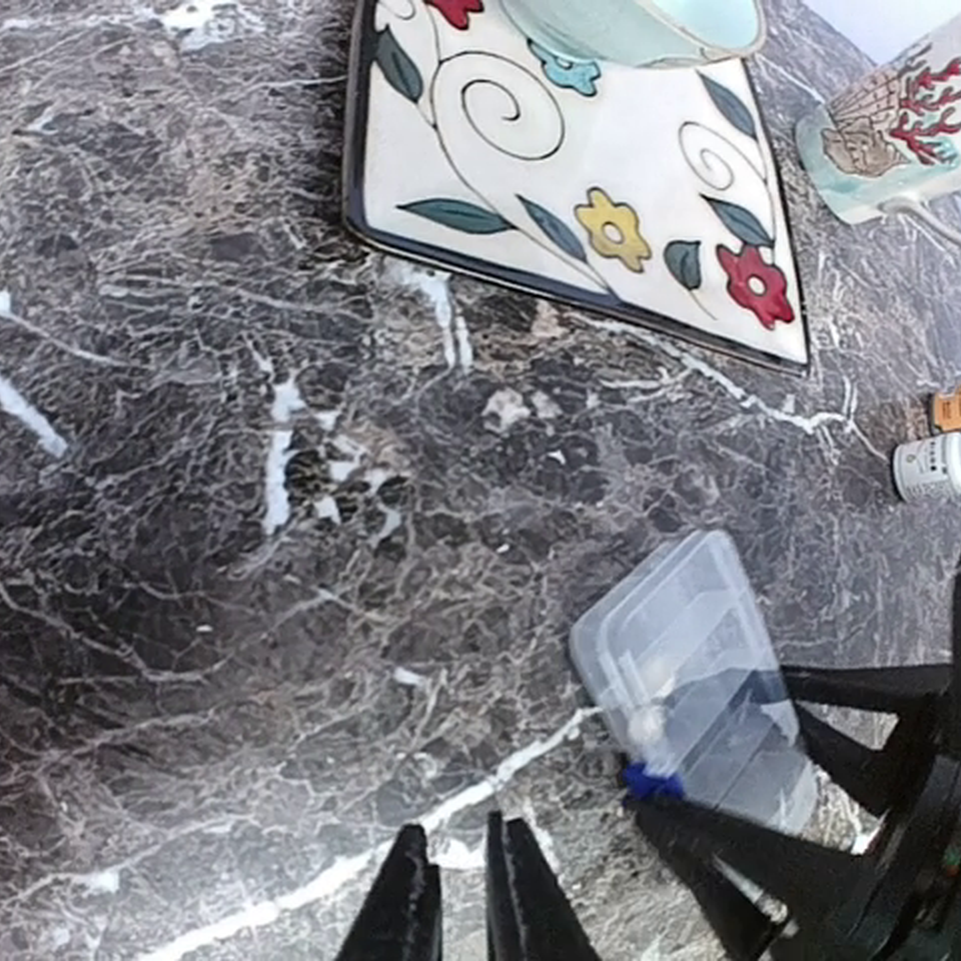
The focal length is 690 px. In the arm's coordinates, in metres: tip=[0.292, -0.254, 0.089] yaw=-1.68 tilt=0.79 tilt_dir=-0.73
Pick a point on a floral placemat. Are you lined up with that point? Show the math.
Floral placemat: at (611, 189)
Spot straight below the gripper: (305, 757)
Gap right in the image ~ 0.104 m
Gap up in the image ~ 0.184 m
Image right, in the arm's axes = (cos(yaw), sin(yaw)) = (cos(-1.68), sin(-1.68)) = (-0.109, -0.994)
Image up, in the arm's axes = (-sin(yaw), cos(yaw)) = (0.994, -0.109)
Move = gap right * image right + gap up * image up = 0.104 * (-0.109, -0.994) + 0.184 * (0.994, -0.109) = (0.172, -0.123) m
New position = tip + move = (0.292, -0.254) + (0.172, -0.123) = (0.464, -0.377) m
Distance to move = sqrt(0.172**2 + (-0.123)**2) = 0.211 m
Lined up (within 0.02 m)? 0.211 >= 0.02, so no
